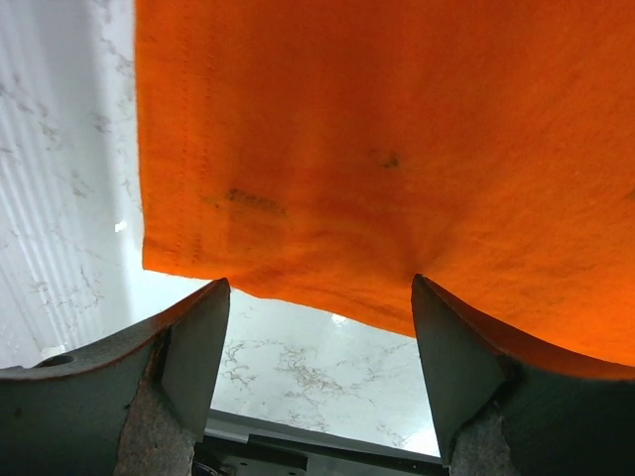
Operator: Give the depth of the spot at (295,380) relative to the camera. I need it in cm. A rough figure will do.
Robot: 23 cm
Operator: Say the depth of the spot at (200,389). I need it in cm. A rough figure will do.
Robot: 11 cm
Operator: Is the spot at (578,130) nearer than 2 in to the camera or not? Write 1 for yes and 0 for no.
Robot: 0
